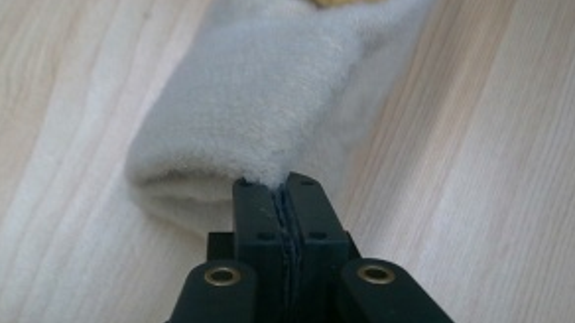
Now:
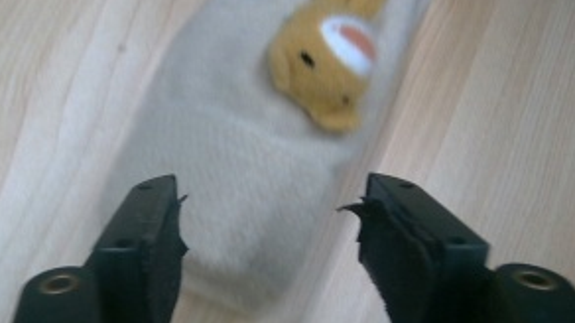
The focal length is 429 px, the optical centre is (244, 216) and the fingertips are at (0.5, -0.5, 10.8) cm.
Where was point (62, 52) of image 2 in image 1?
[89, 21]
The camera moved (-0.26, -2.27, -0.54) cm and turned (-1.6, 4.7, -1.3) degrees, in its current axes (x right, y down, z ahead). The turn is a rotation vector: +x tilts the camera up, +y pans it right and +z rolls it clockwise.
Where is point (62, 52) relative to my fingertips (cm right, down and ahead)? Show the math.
Same point in image 1: (89, 21)
Lens distortion: small
With the camera's turn undone = (89, 21) rotated by (1.6, -4.7, 1.3) degrees = (50, -5)
Disparity in y = -5 - 52 = -57 px
Pixels from centre = -5 - 216 = -221 px
Depth = (focal length * move down - pixels from centre * move ahead) / disparity = (429 * (-2.27) - (-221) * (-0.54)) / (-57) = (-973.83 - 119.34) / (-57) = -1093.17 / (-57) = 19.2 cm
Right of the camera = (x - centre x) * depth / focal length = (62 - 244) * 19.2 / 429 = -8.1 cm
Down from the camera = (y - centre y) * depth / focal length = (52 - 216) * 19.2 / 429 = -7.3 cm
From the fingertips = (right, down, depth) - fingertips = (-8.1, -7.3, 19.2) - (0.5, -0.5, 10.8) = (-8.6, -6.8, 8.4) cm
Would closing now pinch that exact spot? no
